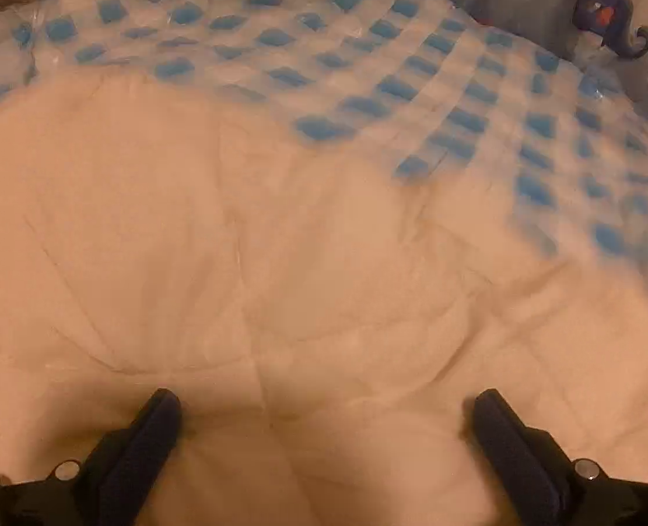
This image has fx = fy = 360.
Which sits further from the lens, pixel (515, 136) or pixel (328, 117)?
pixel (515, 136)
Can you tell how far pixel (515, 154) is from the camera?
roughly 39.7 cm
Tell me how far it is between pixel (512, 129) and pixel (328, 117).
roughly 30.0 cm
